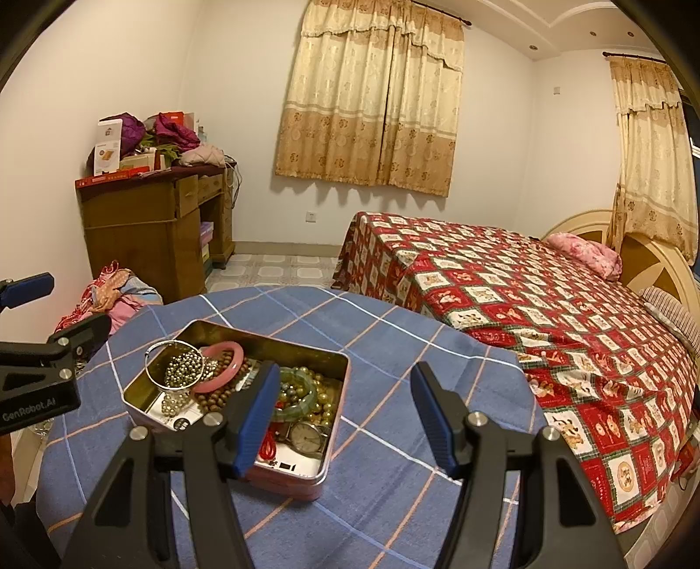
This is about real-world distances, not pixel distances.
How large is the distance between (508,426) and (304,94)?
226.9 cm

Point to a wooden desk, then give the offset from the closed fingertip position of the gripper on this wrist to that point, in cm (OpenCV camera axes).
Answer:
(144, 236), offset (-87.8, -31.3, 80.1)

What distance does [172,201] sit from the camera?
2.940ft

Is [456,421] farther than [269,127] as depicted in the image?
No

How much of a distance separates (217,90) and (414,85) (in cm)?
162.3

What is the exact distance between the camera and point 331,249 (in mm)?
2351

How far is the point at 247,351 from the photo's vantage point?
308mm

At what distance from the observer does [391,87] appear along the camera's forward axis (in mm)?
1659

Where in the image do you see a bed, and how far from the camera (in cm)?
(525, 307), 52.7 cm

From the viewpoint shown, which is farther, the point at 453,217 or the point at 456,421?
the point at 453,217

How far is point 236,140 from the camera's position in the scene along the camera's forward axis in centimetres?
176.1

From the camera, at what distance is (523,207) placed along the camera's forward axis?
2.24 m

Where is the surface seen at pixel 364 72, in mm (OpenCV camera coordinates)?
(181, -1800, 1566)

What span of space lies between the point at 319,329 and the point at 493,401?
0.854 feet

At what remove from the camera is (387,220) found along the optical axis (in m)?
1.23

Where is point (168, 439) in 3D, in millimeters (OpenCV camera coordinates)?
(-54, 44, 62)

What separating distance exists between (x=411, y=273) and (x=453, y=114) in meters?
2.05

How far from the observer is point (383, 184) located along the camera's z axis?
2.15 meters

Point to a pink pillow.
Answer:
[583,254]

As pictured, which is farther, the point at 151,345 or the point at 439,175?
the point at 439,175
